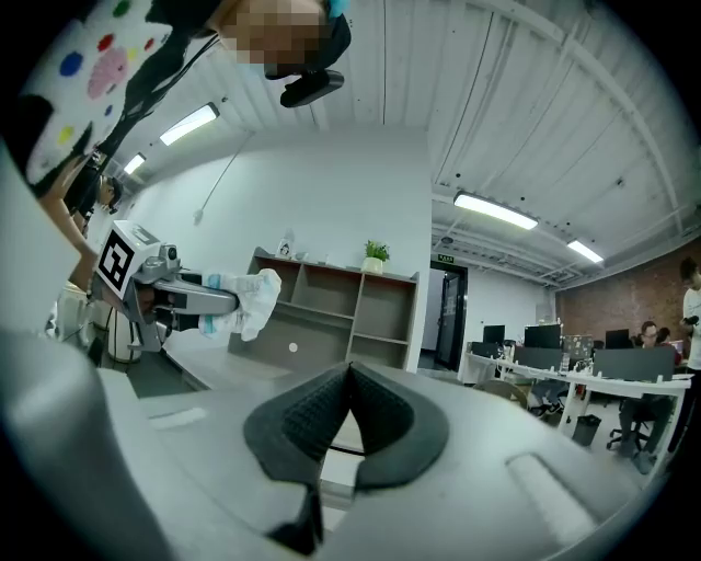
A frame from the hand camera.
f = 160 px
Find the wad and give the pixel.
column 255, row 300
